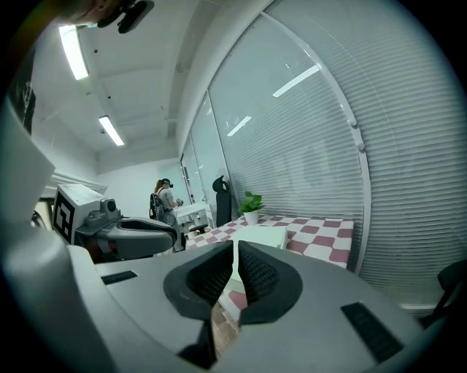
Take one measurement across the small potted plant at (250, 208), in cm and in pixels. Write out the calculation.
Actual size ~ 19.2 cm
Edges: (246, 220), (255, 194)
Apparent size = sqrt((255 - 246)**2 + (220 - 194)**2) = 28 px
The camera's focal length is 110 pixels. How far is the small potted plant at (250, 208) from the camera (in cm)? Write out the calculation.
Depth = focal length * actual size / apparent size = 110 * 19.2 / 28 = 75.4 cm
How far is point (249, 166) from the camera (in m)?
0.937
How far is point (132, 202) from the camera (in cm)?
285.6
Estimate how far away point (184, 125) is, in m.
2.305
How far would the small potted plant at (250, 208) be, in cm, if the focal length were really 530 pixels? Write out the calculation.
Depth = focal length * actual size / apparent size = 530 * 19.2 / 28 = 363.4 cm
